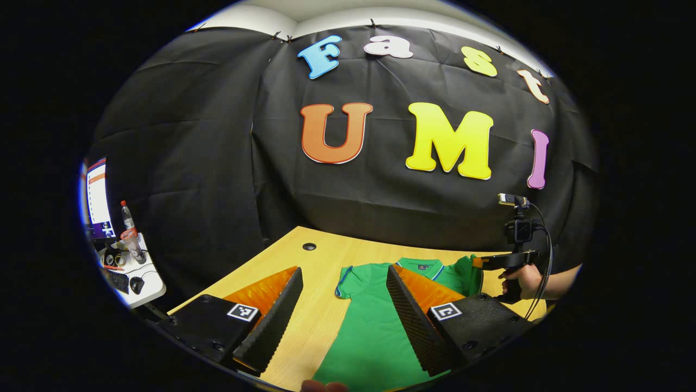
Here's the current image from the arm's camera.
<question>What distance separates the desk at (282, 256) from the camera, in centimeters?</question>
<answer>53.8</answer>
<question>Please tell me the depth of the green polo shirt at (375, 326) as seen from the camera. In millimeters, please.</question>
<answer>281</answer>
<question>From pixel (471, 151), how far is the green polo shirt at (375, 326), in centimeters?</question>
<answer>68.1</answer>
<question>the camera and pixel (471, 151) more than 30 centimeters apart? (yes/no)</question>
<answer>yes</answer>
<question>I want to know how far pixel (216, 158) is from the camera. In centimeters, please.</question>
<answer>54.7</answer>
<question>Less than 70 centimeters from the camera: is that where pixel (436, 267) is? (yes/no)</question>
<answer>yes</answer>
